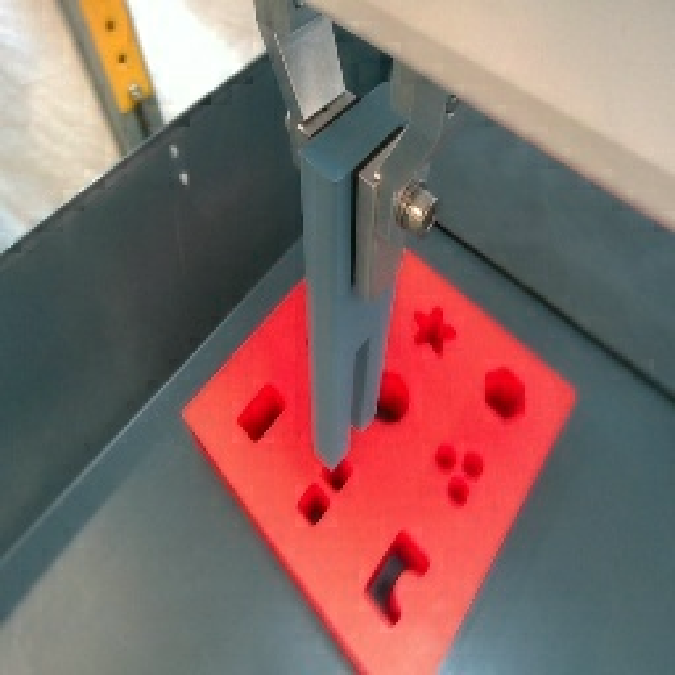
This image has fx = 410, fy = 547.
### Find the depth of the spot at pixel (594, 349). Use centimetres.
Looks like 40.6 centimetres.

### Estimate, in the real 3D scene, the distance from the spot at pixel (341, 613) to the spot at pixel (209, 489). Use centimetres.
roughly 14.6 centimetres

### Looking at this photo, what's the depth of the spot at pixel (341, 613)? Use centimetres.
Estimated at 26.8 centimetres.

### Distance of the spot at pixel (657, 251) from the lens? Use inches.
It's roughly 14.6 inches from the lens.

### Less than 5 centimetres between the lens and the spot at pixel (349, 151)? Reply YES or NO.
NO

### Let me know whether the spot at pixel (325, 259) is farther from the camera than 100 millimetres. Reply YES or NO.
YES

